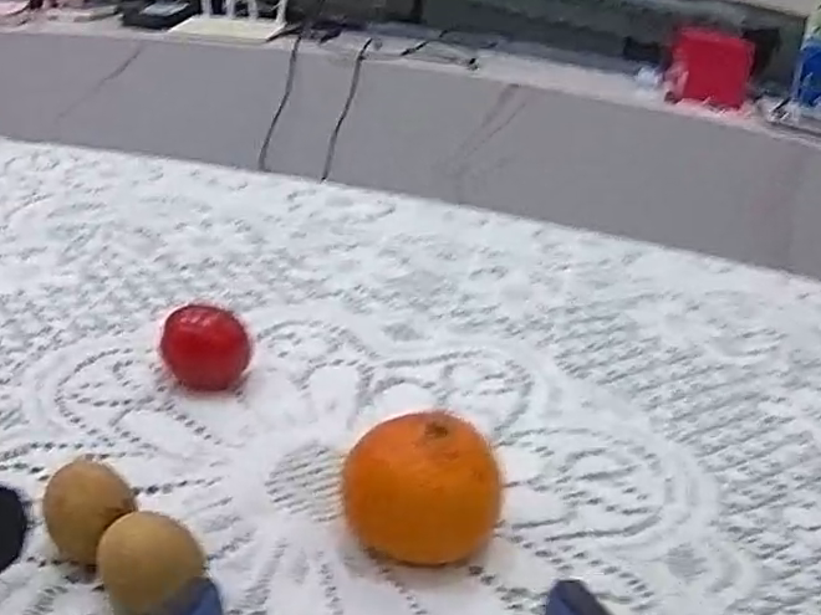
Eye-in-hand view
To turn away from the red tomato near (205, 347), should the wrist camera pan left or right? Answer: Right
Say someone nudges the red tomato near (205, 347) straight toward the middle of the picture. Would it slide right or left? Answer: Right
